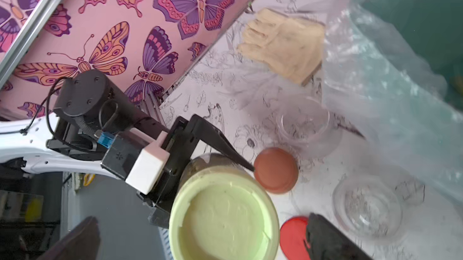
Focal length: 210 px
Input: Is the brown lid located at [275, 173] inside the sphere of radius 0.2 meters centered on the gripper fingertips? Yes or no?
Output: no
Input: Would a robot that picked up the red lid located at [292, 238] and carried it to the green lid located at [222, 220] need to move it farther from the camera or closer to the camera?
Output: closer
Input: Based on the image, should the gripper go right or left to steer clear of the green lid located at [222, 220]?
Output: left
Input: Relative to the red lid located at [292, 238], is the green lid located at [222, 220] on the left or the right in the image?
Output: left
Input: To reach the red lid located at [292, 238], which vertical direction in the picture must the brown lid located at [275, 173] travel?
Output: down
